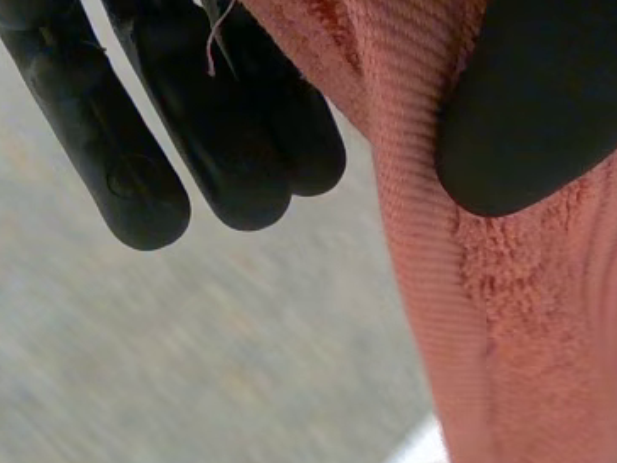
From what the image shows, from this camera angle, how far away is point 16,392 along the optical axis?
1.944ft

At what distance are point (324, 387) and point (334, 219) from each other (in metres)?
0.16

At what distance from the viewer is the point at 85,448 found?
596 mm

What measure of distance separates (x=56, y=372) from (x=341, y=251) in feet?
0.91

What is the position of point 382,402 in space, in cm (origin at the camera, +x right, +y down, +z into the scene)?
(7.0, 16.2, 62.5)

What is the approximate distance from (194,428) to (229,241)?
0.17 metres

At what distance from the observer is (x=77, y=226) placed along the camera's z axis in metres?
0.60

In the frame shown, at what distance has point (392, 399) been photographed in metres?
0.63

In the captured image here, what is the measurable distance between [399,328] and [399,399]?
6.7cm

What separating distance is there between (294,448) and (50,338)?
0.794 ft

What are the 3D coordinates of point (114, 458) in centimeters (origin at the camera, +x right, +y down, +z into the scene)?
(-17.4, 20.4, 59.8)

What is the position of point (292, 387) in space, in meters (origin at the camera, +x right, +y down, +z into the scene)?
(-0.015, 0.145, 0.617)

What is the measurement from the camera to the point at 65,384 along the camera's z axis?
0.60m

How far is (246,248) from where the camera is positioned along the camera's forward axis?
0.62 metres

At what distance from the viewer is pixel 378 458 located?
0.62 m

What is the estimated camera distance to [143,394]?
603 mm

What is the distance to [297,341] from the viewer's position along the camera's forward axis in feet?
2.03

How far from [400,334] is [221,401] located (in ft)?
0.58
